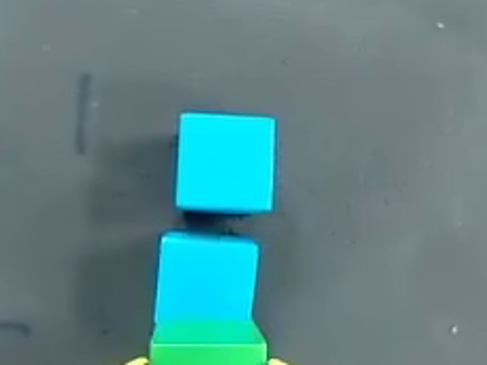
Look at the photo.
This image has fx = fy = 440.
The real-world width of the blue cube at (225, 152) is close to 3 centimeters.
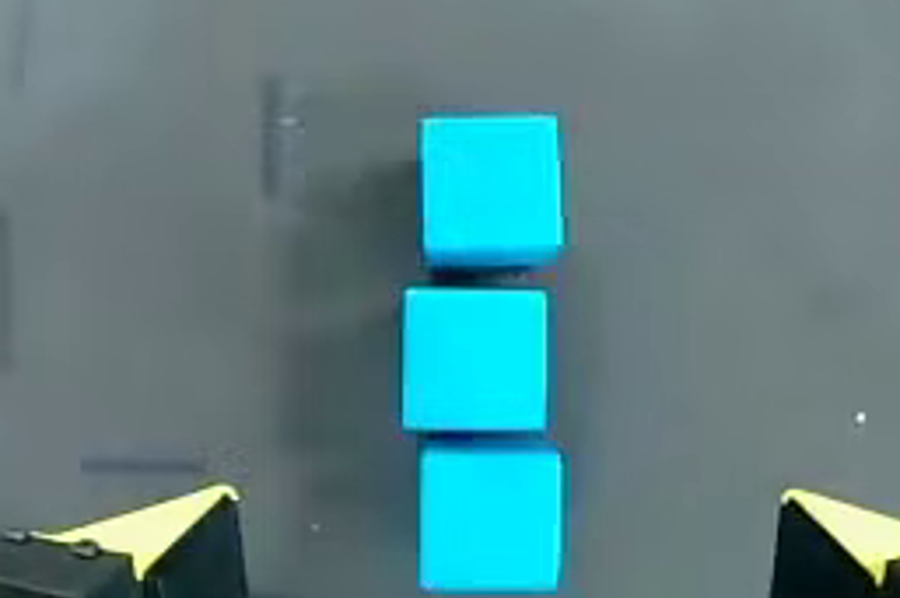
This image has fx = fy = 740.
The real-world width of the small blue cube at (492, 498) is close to 3 centimeters.
